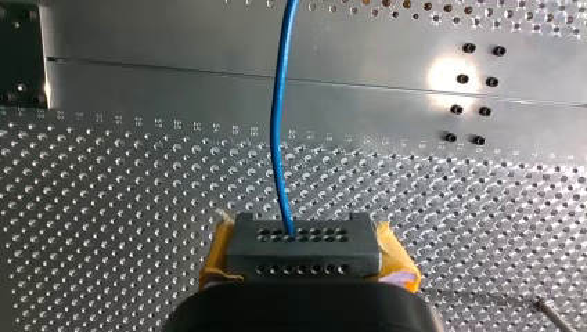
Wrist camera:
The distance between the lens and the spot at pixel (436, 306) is 20.0 inches.
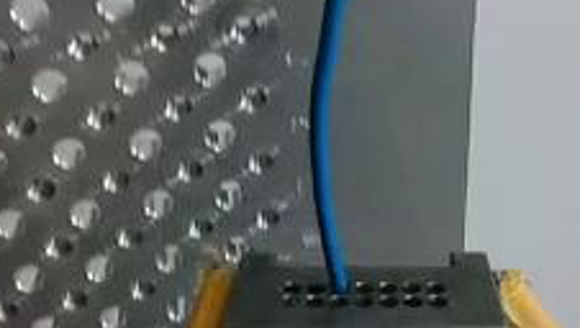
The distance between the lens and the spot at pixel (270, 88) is 8.3 inches.
